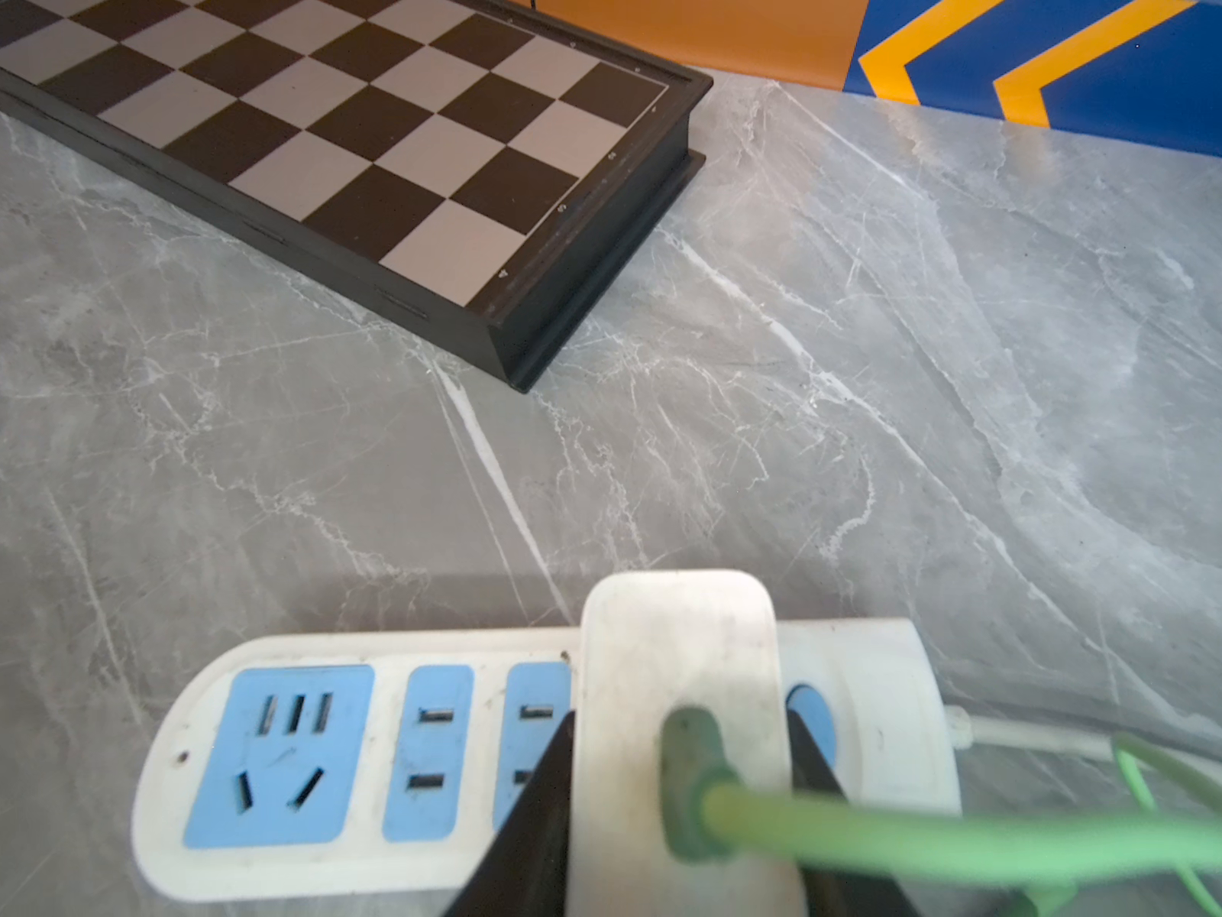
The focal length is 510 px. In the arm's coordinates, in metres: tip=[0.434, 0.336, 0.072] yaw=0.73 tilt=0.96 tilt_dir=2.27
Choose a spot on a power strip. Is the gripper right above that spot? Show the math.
Power strip: pixel (376, 807)
Where the gripper would land: (687, 741)
Gap right in the image ≈ -0.069 m
Gap up in the image ≈ -0.012 m
Image right, in the arm's axes = (cos(yaw), sin(yaw)) = (cos(0.73), sin(0.73)) = (0.745, 0.667)
Image up, in the arm's axes = (-sin(yaw), cos(yaw)) = (-0.667, 0.745)
Move = gap right × image right + gap up × image up = -0.069 × (0.745, 0.667) + (-0.012) × (-0.667, 0.745) = (-0.043, -0.055) m
New position = tip + move = (0.434, 0.336) + (-0.043, -0.055) = (0.391, 0.281) m
Length of the move = √((-0.043)² + (-0.055)²) = 0.070 m
Lined up (within 0.02 m)? 0.070 ≥ 0.02, so no
